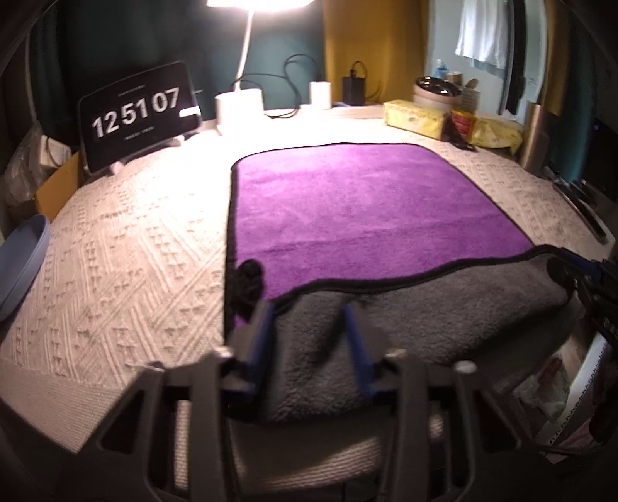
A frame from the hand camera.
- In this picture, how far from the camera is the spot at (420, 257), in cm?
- 16.3cm
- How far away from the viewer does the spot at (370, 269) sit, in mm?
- 157mm
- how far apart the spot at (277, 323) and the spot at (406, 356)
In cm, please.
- 6.9cm
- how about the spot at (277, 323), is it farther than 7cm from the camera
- Yes
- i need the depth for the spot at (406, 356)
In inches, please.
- 2.9in
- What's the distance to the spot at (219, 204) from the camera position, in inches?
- 8.6in
